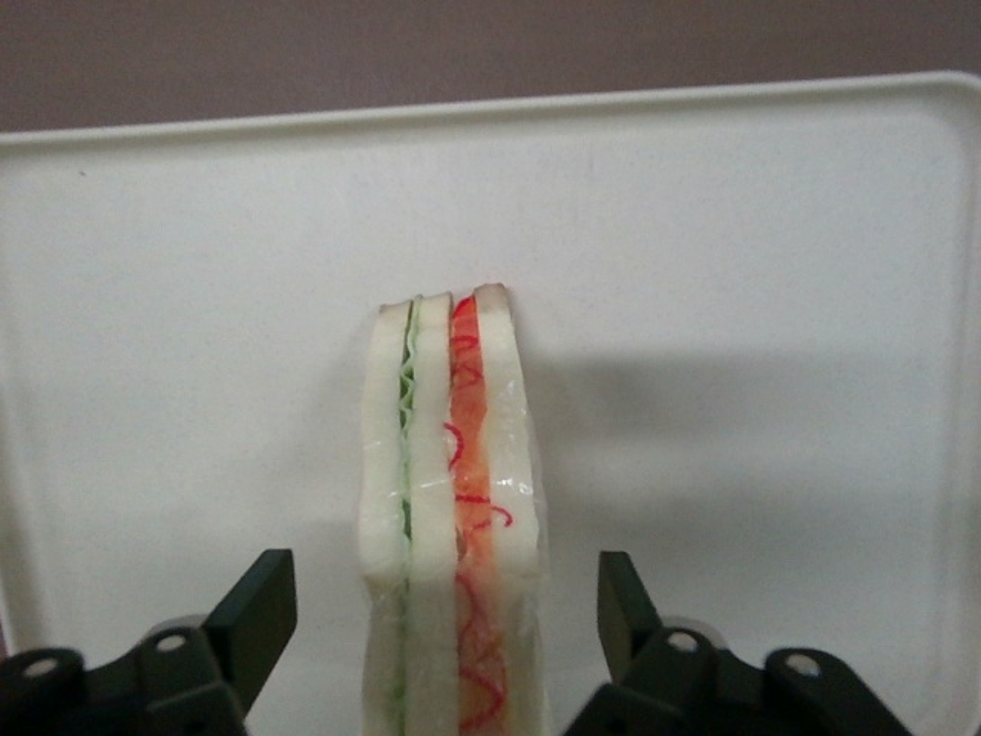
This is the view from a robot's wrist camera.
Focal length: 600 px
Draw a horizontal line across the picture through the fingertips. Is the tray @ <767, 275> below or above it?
above
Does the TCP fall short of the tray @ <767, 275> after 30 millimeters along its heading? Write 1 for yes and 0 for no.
1
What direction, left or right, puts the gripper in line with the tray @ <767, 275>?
right
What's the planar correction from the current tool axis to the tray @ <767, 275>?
112 millimeters to the right; 79 millimeters up
